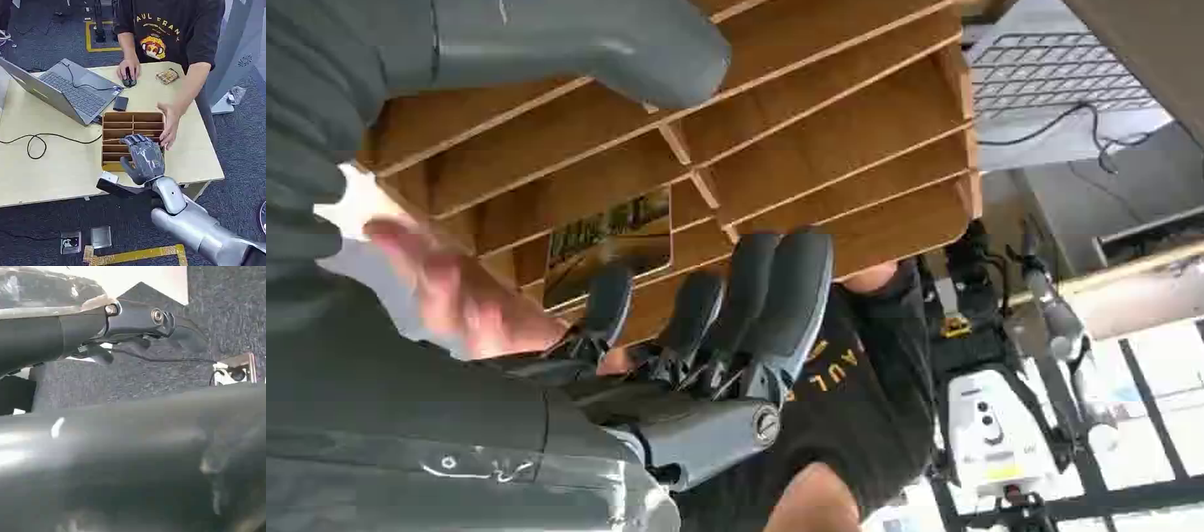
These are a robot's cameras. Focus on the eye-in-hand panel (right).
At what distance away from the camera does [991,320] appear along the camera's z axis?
1762mm

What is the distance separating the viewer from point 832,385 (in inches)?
31.16

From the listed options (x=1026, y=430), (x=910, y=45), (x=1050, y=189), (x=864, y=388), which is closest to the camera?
(x=910, y=45)

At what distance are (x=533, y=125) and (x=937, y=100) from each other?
5.40 inches

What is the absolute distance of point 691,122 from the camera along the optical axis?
0.20 meters

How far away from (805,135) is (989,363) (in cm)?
176.2

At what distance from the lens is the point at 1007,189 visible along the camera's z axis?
8.290ft

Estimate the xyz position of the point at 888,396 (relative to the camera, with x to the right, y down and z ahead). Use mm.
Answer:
(230, 195, 844)

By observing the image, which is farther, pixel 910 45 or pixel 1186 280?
pixel 1186 280

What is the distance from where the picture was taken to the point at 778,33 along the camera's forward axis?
176 millimetres

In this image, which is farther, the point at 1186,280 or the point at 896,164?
the point at 1186,280

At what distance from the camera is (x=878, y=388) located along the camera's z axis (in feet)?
2.72

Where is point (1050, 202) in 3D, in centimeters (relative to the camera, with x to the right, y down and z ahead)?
(135.7, -26.9, 245.3)

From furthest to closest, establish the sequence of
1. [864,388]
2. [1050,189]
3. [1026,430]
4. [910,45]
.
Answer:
[1050,189] > [1026,430] > [864,388] > [910,45]

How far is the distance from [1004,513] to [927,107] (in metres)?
1.93

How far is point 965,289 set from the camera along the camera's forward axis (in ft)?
5.90

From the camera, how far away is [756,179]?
0.696ft

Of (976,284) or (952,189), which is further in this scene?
(976,284)

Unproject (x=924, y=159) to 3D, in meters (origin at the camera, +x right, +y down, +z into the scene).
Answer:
(0.069, -0.039, 0.208)

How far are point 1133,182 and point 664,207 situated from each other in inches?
112.98

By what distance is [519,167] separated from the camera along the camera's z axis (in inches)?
7.58

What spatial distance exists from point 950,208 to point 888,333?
2.177ft

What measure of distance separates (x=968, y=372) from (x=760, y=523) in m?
1.24
